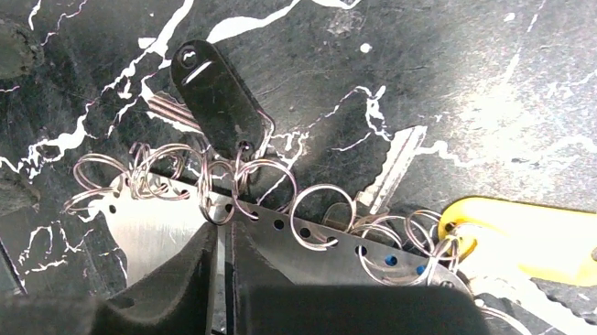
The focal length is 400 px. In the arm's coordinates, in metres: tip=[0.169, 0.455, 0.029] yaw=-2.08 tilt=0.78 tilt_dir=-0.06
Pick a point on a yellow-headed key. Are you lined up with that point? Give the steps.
Yellow-headed key: pixel (534, 239)
Going straight down, the gripper lands at: (230, 223)
Error right in the image ≈ 0.100 m
Error up in the image ≈ 0.007 m (measured parallel to the ground, though from here the point appears below the landing spot)
Image right, in the arm's axes = (cos(yaw), sin(yaw)) = (cos(-2.08), sin(-2.08)) = (-0.487, -0.873)
Image up, in the arm's axes = (-sin(yaw), cos(yaw)) = (0.873, -0.487)
Move = error right × image right + error up × image up = 0.100 × (-0.487, -0.873) + 0.007 × (0.873, -0.487) = (-0.043, -0.091) m
Goal = tip + move = (0.169, 0.455) + (-0.043, -0.091) = (0.126, 0.364) m
Distance to move = √((-0.043)² + (-0.091)²) = 0.101 m
Lined up (within 0.02 m)? 0.101 ≥ 0.02, so no
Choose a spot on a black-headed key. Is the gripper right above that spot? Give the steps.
Black-headed key: pixel (218, 102)
Going straight down, the gripper lands at: (230, 223)
Error right in the image ≈ -0.003 m
Error up in the image ≈ 0.047 m
Image right, in the arm's axes = (cos(yaw), sin(yaw)) = (cos(-2.08), sin(-2.08)) = (-0.487, -0.873)
Image up, in the arm's axes = (-sin(yaw), cos(yaw)) = (0.873, -0.487)
Move = error right × image right + error up × image up = -0.003 × (-0.487, -0.873) + 0.047 × (0.873, -0.487) = (0.042, -0.020) m
Goal = tip + move = (0.169, 0.455) + (0.042, -0.020) = (0.211, 0.435) m
Distance to move = √(0.042² + (-0.020)²) = 0.047 m
Lined up (within 0.02 m)? 0.047 ≥ 0.02, so no
